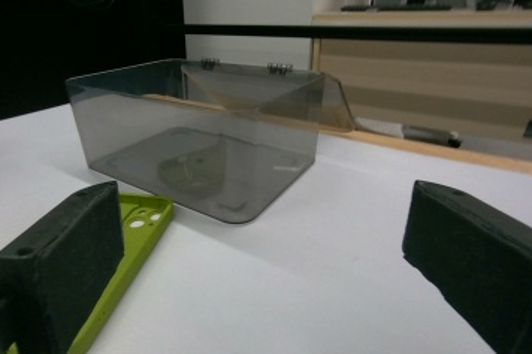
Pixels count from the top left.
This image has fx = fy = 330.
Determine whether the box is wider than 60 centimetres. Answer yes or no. No
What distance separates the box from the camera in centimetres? 24.7 centimetres
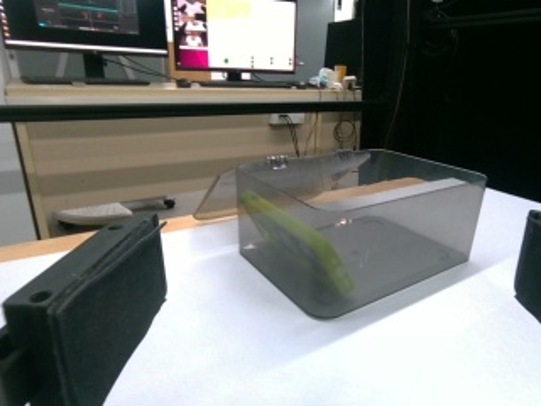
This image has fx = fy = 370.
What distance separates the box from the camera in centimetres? 29.1 centimetres
